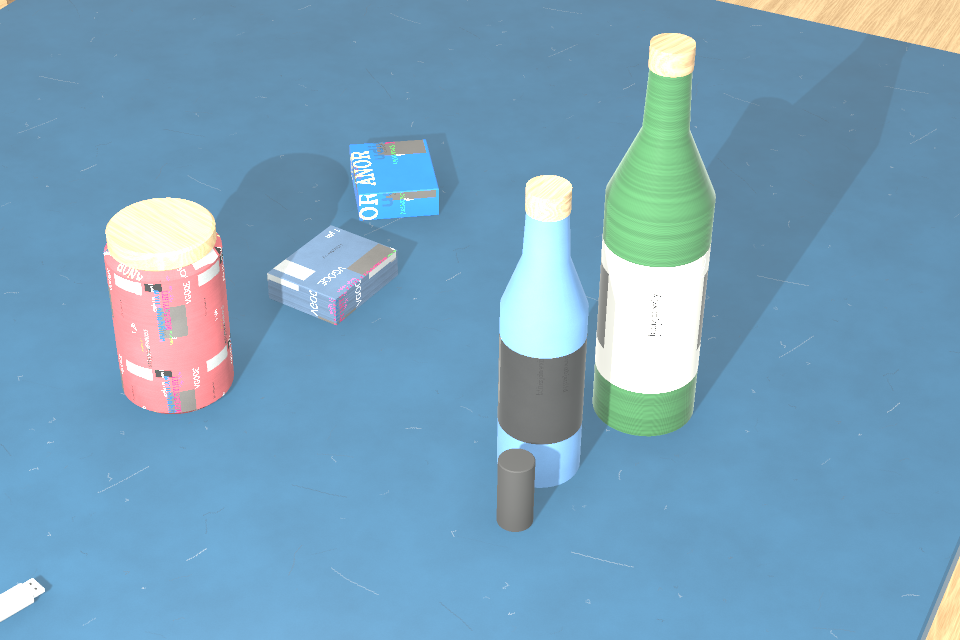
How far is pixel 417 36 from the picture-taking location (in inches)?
70.85

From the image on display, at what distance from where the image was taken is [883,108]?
1.686m

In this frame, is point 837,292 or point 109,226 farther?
point 837,292

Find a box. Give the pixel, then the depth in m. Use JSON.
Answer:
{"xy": [333, 274], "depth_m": 1.400}

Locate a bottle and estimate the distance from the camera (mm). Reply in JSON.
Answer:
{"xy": [655, 259], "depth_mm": 1189}

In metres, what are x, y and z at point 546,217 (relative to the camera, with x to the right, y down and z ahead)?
(0.043, -0.066, 1.118)

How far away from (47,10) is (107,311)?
0.565m

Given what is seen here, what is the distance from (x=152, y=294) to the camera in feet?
4.018

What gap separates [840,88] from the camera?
1718 millimetres

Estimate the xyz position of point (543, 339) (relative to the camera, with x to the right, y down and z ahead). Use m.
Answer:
(0.042, 0.013, 1.157)

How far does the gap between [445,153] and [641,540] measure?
1.759ft

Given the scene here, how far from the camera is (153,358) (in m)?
1.259

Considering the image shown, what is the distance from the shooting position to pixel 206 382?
4.211ft

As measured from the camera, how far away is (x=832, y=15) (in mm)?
3288

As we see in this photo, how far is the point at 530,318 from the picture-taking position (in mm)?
1152

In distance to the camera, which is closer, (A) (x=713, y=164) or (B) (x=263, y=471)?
(B) (x=263, y=471)

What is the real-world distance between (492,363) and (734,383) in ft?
0.612

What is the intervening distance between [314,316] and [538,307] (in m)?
0.302

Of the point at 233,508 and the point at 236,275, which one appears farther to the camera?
the point at 236,275
